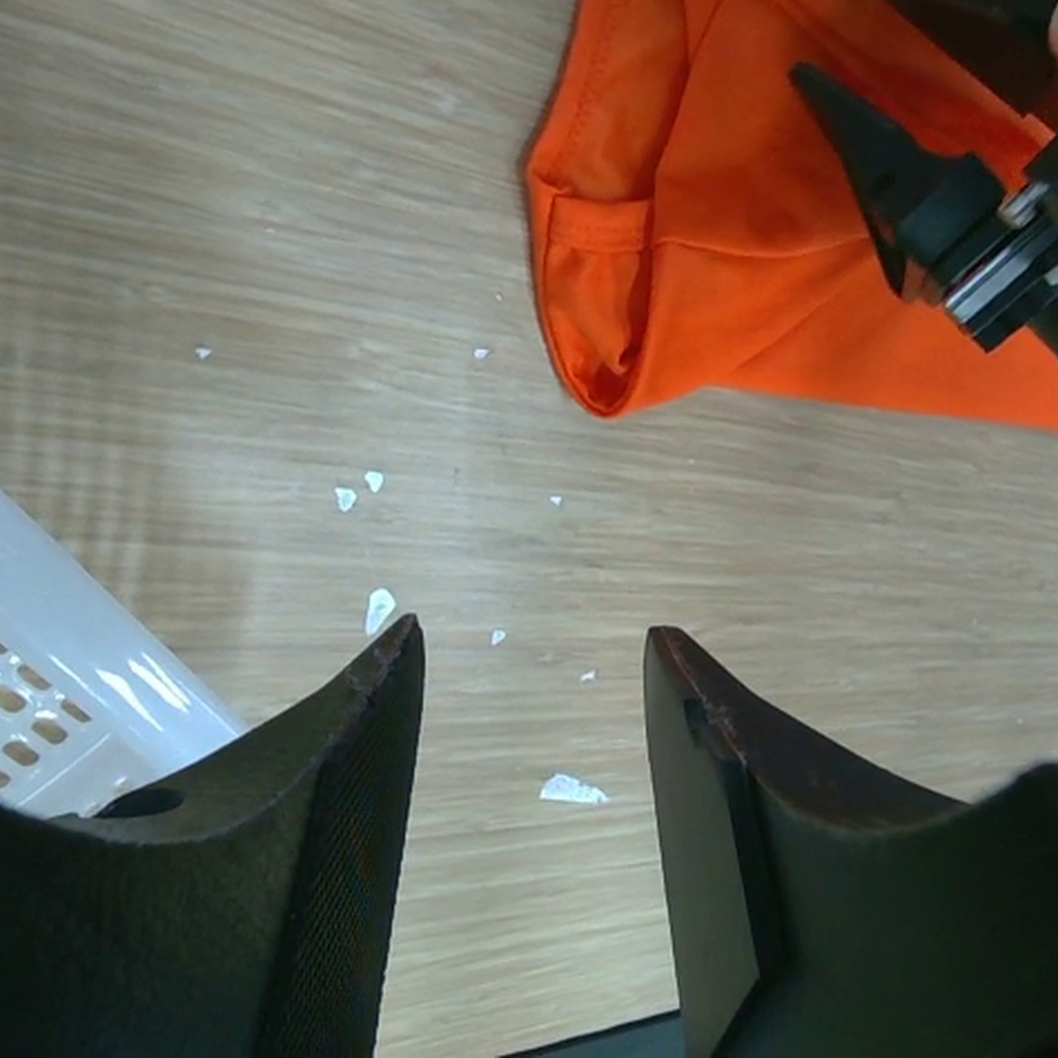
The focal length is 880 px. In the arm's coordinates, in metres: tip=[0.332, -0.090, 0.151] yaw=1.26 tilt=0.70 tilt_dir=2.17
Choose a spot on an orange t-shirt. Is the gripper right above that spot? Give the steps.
Orange t-shirt: pixel (702, 255)
Going straight down, the gripper lands at: (333, 453)
Offset right in the image ≈ 0.111 m
Offset up in the image ≈ 0.058 m
Image right, in the arm's axes = (cos(yaw), sin(yaw)) = (cos(1.26), sin(1.26)) = (0.306, 0.952)
Image up, in the arm's axes = (-sin(yaw), cos(yaw)) = (-0.952, 0.306)
Move = offset right · image right + offset up · image up = 0.111 · (0.306, 0.952) + 0.058 · (-0.952, 0.306) = (-0.021, 0.123) m
Target = tip + move = (0.332, -0.090) + (-0.021, 0.123) = (0.311, 0.033) m
Length of the move = √((-0.021)² + 0.123²) = 0.125 m
Lined up (within 0.02 m)? 0.125 ≥ 0.02, so no
